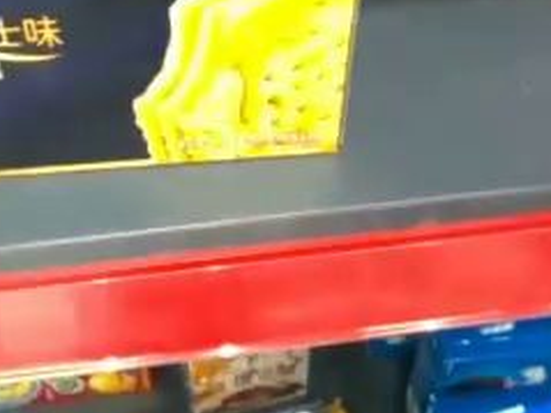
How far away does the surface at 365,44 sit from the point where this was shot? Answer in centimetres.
Roughly 32.9 cm
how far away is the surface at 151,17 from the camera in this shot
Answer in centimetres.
Roughly 22.7 cm
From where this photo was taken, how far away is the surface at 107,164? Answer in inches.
Roughly 10.6 in
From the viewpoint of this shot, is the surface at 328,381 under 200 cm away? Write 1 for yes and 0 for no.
1
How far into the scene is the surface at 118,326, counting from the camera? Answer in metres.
Roughly 0.255 m
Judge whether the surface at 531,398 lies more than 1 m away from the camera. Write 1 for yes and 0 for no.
0
